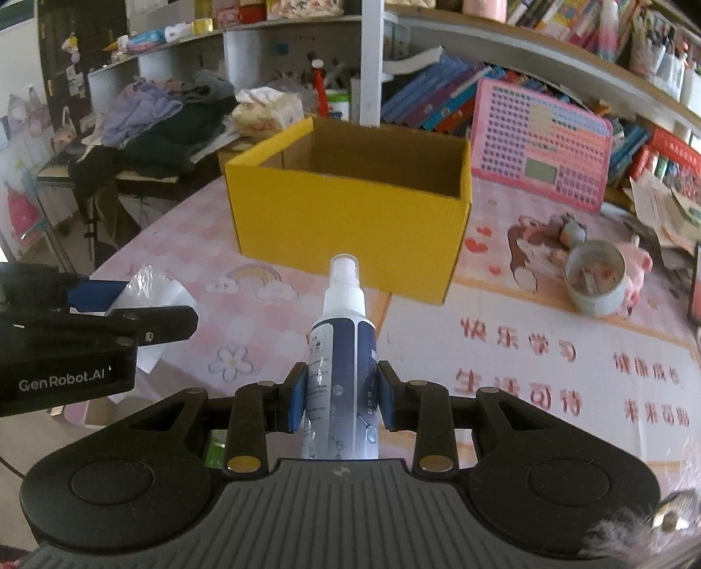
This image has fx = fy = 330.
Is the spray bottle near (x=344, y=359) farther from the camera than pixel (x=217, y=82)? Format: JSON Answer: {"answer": false}
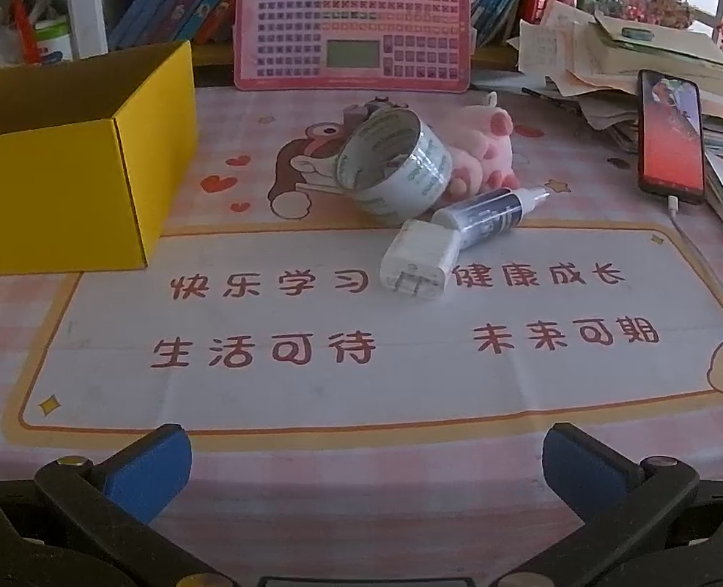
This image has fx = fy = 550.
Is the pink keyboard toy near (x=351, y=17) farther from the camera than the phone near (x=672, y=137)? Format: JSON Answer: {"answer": true}
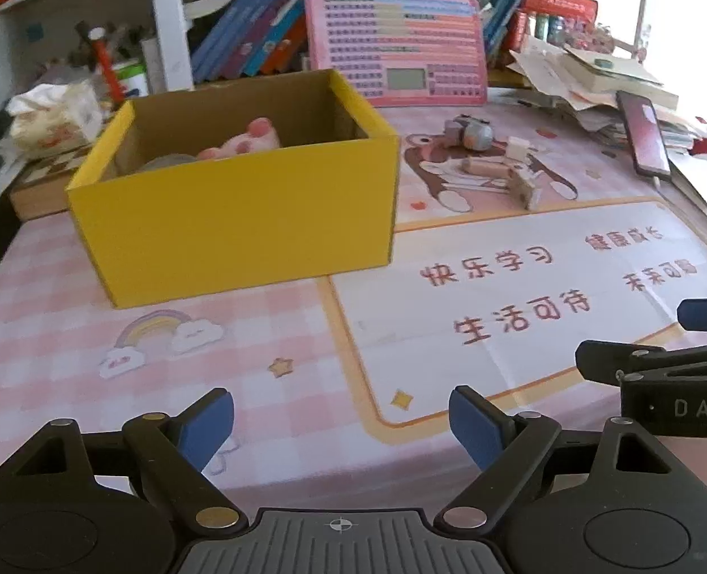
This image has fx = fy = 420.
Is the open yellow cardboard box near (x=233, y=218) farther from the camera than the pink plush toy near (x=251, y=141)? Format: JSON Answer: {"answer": false}
